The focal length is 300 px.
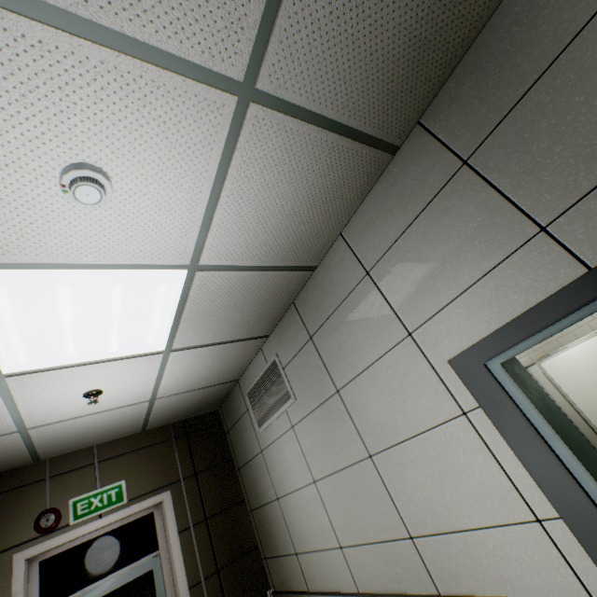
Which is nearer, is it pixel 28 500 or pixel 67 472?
pixel 28 500

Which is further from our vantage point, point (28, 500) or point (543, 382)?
point (543, 382)

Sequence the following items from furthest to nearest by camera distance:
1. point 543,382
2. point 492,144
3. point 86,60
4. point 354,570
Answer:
1. point 543,382
2. point 354,570
3. point 492,144
4. point 86,60

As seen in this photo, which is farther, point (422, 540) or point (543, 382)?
point (543, 382)

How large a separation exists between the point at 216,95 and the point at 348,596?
332 cm

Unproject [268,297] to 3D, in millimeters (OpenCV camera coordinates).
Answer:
(-248, -11, 2445)

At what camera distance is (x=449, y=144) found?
1.53 meters

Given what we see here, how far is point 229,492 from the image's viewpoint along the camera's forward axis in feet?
12.4

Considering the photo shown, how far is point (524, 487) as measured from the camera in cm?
135

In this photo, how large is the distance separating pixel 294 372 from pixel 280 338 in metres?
0.37

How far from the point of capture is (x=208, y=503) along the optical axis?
11.8ft

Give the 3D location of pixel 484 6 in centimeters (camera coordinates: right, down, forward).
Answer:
(80, -126, 129)

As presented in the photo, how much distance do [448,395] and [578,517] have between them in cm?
63

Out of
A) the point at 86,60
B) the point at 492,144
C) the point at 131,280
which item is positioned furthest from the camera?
the point at 131,280

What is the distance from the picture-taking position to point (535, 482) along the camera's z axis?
130 cm

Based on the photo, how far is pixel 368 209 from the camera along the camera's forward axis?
1969 millimetres

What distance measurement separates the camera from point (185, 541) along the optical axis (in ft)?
10.8

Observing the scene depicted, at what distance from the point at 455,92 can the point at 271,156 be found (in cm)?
98

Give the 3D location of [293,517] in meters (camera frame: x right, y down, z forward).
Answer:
(-0.05, 2.13, 2.91)

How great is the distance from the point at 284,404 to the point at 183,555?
2092 millimetres

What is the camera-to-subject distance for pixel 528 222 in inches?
50.6

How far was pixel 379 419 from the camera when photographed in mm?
1997

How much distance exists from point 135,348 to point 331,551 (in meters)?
2.29
